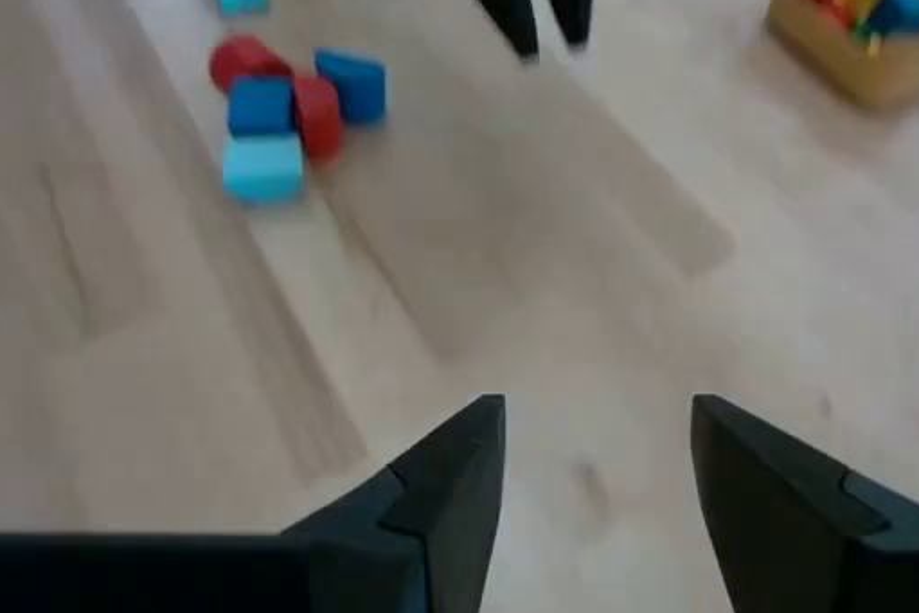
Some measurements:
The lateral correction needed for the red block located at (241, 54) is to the left.
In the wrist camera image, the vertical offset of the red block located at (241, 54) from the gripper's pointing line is 7.8 cm up.
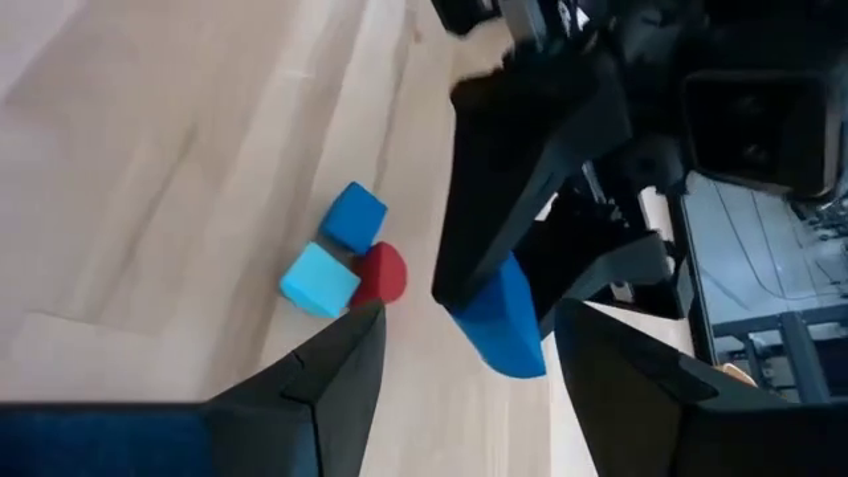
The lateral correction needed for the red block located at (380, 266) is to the left.
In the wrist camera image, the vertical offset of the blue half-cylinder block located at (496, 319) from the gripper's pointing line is 0.9 cm down.
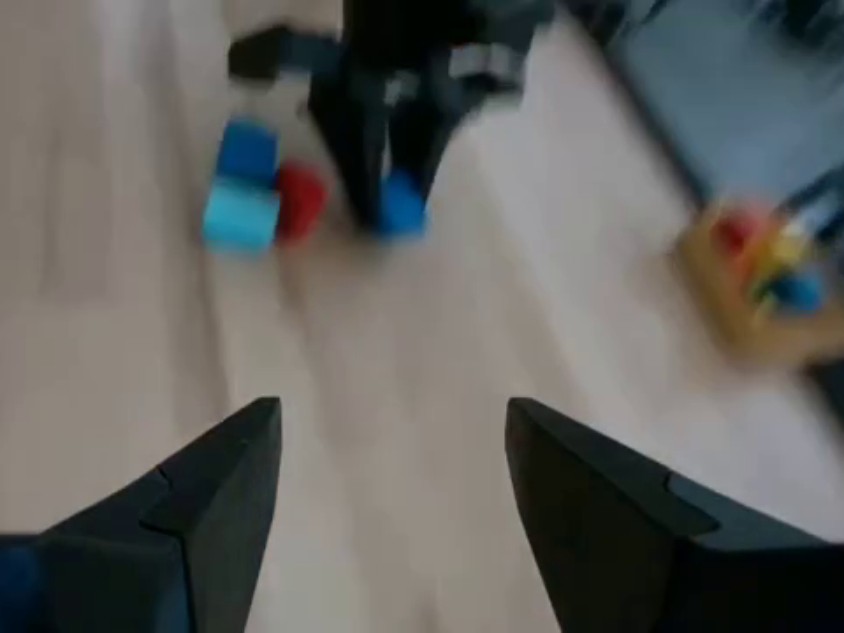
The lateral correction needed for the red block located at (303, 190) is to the left.
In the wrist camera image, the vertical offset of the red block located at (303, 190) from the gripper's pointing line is 1.1 cm up.
